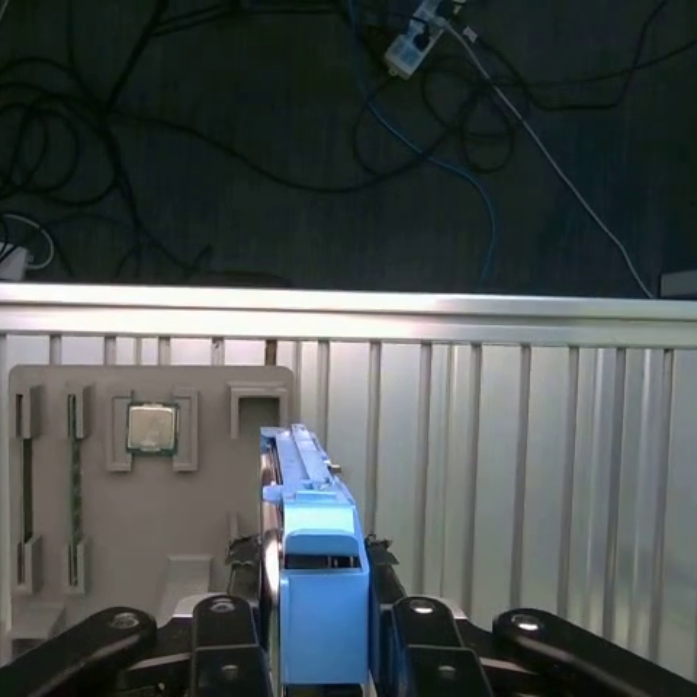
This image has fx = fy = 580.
Q1. I'd like to know the width of the processor chip at (x=148, y=430).
A1. 1.4 inches

Q2. How far do you reckon the beige tray at (x=201, y=492) is from the disk at (x=305, y=492)?
A2. 11.3 inches

